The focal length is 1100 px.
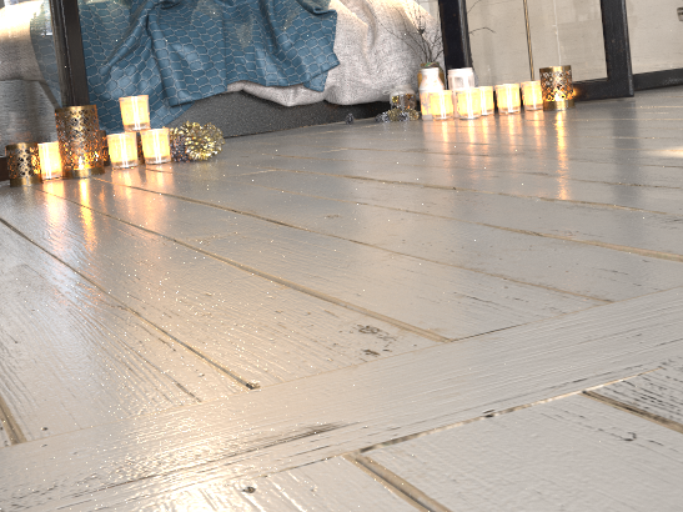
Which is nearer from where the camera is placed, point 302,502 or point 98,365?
point 302,502

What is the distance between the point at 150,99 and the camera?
12.5 feet

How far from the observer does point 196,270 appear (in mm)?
1311

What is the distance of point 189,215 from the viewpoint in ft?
6.03

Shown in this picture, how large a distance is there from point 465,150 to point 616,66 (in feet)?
4.54

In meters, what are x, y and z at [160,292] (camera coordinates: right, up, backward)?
(-0.19, -0.04, -1.20)

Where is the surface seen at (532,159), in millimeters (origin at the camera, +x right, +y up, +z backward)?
(367, 185, -2103)

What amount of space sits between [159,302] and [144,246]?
0.42 meters

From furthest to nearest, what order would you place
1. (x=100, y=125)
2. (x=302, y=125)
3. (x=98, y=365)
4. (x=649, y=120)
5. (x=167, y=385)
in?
1. (x=302, y=125)
2. (x=100, y=125)
3. (x=649, y=120)
4. (x=98, y=365)
5. (x=167, y=385)

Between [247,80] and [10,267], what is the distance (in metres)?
2.55

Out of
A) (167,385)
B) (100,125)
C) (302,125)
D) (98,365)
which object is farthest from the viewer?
(302,125)

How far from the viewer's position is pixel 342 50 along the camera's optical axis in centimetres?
404

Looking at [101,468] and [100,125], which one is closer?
[101,468]

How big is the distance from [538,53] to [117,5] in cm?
151

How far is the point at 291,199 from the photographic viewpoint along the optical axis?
6.26 feet

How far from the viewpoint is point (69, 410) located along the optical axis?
0.79 metres

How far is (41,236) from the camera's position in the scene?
179 centimetres

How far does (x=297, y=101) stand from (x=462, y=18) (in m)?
0.69

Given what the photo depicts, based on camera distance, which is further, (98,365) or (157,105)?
(157,105)

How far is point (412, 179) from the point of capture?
1.98 m

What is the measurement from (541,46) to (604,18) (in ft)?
0.78

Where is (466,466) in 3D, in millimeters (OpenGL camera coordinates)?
(66, -110, -598)

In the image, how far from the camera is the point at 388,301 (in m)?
1.02
